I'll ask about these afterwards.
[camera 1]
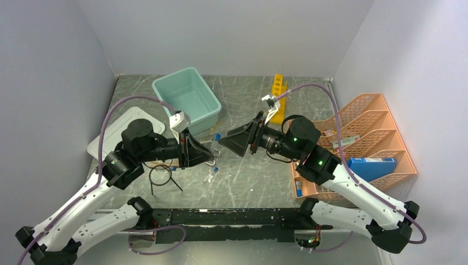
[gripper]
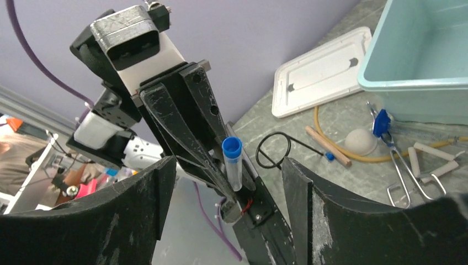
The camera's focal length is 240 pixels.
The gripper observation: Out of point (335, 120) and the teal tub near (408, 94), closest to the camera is the teal tub near (408, 94).
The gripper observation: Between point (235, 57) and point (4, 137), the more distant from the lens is point (4, 137).
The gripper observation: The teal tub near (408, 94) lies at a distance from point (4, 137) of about 1.86 m.
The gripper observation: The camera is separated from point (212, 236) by 0.62 m.
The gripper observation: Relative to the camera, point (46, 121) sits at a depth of 0.63 m.
